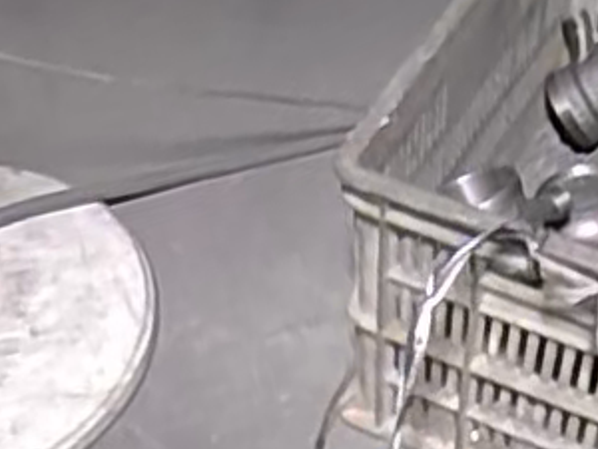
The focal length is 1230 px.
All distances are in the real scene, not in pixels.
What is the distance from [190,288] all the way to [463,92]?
30.2 centimetres

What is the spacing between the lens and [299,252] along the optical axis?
108.5 centimetres

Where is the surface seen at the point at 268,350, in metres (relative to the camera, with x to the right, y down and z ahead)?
(-0.025, 0.103, 1.010)

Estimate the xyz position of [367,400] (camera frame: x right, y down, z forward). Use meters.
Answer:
(0.052, 0.133, 0.925)

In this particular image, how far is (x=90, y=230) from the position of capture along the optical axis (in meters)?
1.067

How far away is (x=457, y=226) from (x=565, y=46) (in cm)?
43.7

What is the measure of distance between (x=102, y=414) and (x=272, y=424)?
131 millimetres

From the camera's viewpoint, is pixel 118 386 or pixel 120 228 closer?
pixel 118 386

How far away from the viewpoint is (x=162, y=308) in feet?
3.380

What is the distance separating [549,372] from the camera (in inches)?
31.75

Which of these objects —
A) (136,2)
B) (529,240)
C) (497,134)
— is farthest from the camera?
(136,2)

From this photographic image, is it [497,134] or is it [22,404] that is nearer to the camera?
[22,404]

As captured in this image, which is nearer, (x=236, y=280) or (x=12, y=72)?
(x=236, y=280)

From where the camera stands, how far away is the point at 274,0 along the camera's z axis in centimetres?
151.8

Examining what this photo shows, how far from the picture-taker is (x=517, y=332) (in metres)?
0.794

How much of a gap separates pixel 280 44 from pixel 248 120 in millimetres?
360

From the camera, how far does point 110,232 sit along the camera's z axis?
41.95 inches

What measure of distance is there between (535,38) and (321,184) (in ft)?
0.758

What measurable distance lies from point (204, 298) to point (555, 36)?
38.5 cm

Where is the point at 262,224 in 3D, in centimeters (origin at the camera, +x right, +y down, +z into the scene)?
(-3.3, 0.0, 111.8)

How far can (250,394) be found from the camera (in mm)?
976

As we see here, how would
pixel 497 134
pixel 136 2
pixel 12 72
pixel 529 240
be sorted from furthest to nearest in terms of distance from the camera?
pixel 136 2 > pixel 12 72 > pixel 497 134 > pixel 529 240

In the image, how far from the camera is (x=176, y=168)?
3.763 feet
